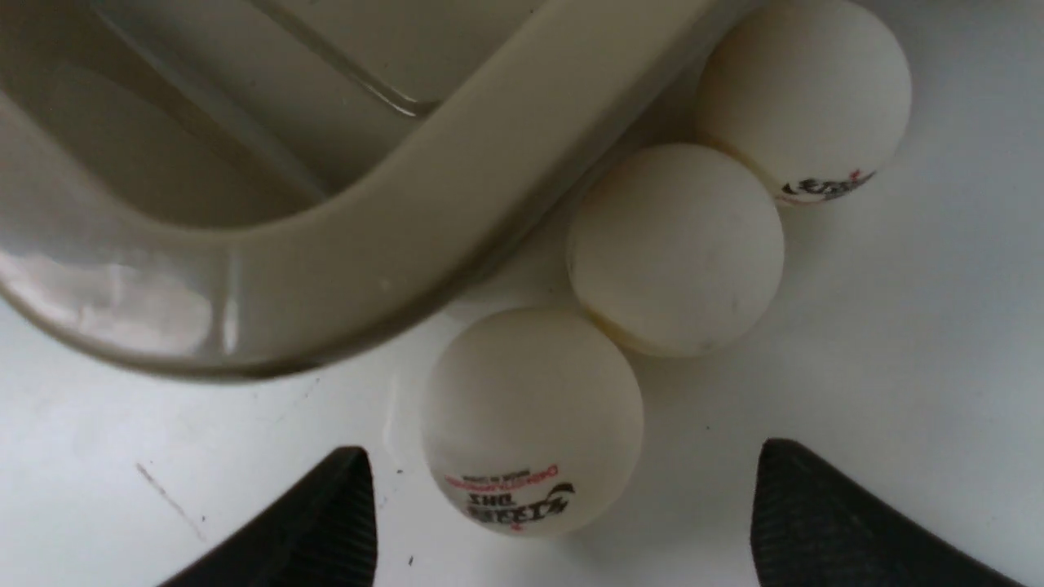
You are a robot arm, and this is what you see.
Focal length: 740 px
| grip width for the logo ball | 3.8 cm. |
| camera range to the logo ball | 11.8 cm. |
